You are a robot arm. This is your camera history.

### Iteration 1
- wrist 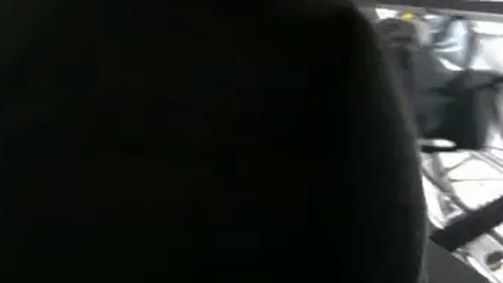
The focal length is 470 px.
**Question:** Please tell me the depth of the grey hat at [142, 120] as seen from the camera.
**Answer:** approximately 11.4 centimetres


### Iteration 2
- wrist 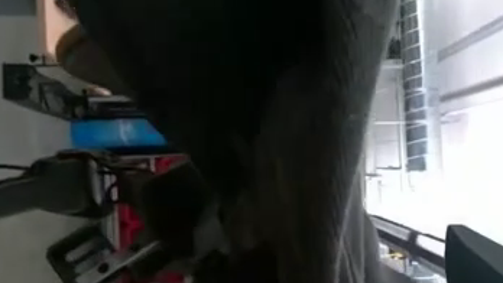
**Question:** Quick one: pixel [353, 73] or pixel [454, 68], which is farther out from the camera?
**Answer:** pixel [454, 68]

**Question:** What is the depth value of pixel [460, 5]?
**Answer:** approximately 373.9 centimetres

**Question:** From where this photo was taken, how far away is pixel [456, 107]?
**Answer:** approximately 374.8 centimetres

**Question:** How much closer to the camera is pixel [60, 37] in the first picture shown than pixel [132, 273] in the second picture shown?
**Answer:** 18.3 centimetres

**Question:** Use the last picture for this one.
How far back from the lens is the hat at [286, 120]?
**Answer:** approximately 8.4 centimetres

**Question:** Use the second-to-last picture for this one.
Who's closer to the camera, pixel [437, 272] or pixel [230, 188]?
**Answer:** pixel [437, 272]

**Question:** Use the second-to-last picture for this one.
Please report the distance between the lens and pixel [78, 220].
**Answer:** approximately 11.6 centimetres

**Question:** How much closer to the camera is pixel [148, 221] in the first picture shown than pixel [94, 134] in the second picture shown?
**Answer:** 406.4 centimetres

